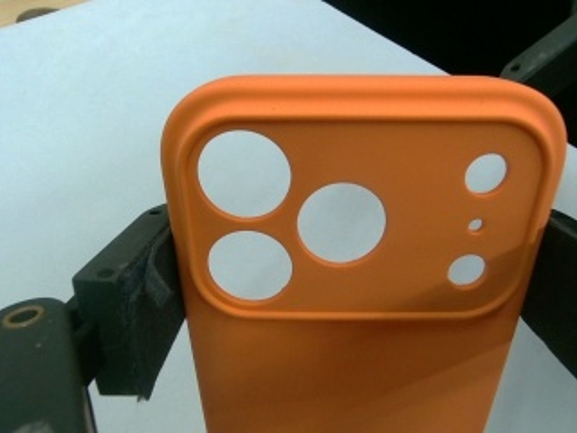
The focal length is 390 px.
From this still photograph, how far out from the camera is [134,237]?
7.9cm

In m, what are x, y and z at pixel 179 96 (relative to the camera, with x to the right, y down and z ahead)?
(-0.086, -0.095, 0.315)

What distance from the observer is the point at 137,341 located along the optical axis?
6.8 centimetres

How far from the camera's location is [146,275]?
0.240 feet

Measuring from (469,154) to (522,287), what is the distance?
0.03 meters

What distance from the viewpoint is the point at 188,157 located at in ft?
0.23

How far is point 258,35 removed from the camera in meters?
0.39

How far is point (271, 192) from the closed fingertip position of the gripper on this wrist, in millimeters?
172

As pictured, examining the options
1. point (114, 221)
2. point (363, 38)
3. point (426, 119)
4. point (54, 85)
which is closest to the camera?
point (426, 119)

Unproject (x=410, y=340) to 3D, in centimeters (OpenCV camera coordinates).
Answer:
(2.5, 2.6, 8.0)

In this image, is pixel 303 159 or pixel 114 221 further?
pixel 114 221

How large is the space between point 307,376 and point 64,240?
0.640ft

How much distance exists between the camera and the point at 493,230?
70 mm

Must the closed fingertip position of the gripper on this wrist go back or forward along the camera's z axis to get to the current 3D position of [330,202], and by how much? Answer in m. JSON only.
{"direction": "forward", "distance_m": 0.175}

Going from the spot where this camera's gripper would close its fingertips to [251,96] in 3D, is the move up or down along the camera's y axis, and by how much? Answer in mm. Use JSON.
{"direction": "up", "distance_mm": 22}

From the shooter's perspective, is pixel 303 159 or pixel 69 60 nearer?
pixel 303 159

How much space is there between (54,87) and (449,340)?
317 millimetres

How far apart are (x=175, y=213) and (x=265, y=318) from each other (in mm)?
28

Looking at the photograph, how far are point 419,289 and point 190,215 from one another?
0.154 feet

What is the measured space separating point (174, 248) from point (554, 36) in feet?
0.46

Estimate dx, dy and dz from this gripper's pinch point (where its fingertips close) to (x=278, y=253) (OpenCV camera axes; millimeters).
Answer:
(-21, 22, 142)

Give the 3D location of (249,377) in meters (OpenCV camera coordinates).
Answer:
(-0.009, 0.036, 0.088)

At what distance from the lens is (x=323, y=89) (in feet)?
0.21

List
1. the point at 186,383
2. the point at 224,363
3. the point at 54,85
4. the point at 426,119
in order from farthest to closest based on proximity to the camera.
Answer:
the point at 54,85 > the point at 186,383 > the point at 224,363 > the point at 426,119

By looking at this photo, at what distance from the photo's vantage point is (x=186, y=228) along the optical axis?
78 mm

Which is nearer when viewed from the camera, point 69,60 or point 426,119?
point 426,119

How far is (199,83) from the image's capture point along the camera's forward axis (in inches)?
12.92
